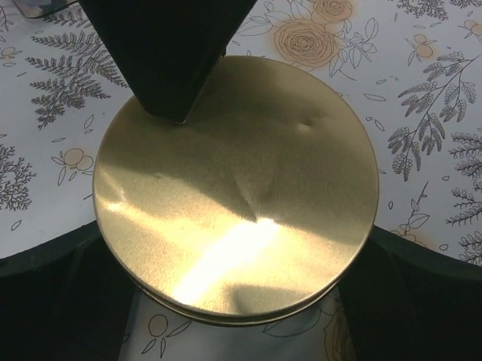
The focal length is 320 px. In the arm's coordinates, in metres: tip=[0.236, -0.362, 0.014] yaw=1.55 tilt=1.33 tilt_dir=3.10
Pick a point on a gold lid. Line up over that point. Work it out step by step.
Gold lid: pixel (236, 211)
Where the gripper would land: (234, 206)
Offset right in the image ~ -0.003 m
Offset up in the image ~ -0.022 m
Image right, in the arm's axes = (cos(yaw), sin(yaw)) = (cos(1.55), sin(1.55)) = (0.021, 1.000)
Image up, in the arm's axes = (-sin(yaw), cos(yaw)) = (-1.000, 0.021)
Move = offset right * image right + offset up * image up = -0.003 * (0.021, 1.000) + (-0.022) * (-1.000, 0.021) = (0.022, -0.003) m
Goal = tip + move = (0.236, -0.362) + (0.022, -0.003) = (0.258, -0.365) m
Length of the move = sqrt(0.022**2 + (-0.003)**2) = 0.022 m
Lined up before moving (within 0.02 m)? 0.022 >= 0.02, so no
